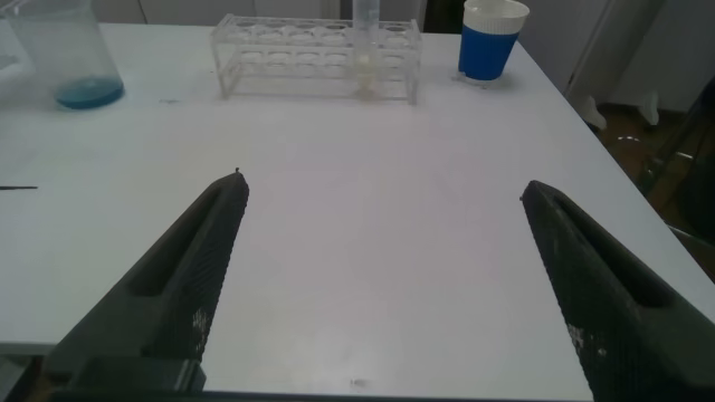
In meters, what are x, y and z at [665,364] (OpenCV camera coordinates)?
(0.055, 0.028, 0.064)

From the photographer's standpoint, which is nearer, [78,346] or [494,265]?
[78,346]

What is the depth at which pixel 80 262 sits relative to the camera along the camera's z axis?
267 millimetres

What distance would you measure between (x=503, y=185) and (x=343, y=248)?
165 millimetres

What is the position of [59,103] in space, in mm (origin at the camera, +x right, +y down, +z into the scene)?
(-350, -121, 425)

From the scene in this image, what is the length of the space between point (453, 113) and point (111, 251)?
0.368 meters

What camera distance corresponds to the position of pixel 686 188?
1.239 m

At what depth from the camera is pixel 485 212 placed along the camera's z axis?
12.28 inches

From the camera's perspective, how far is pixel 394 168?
0.352 meters

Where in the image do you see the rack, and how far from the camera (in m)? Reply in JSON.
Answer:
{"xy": [318, 54], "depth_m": 0.420}

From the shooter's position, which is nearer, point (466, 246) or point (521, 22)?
point (466, 246)

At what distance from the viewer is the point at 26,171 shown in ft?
1.112

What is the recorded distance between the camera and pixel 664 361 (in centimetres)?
6.4

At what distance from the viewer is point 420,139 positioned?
15.27 inches

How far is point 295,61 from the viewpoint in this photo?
42.9cm

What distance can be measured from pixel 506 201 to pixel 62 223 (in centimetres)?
37.7

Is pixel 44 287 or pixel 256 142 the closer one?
pixel 44 287

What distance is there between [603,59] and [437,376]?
174.6 centimetres
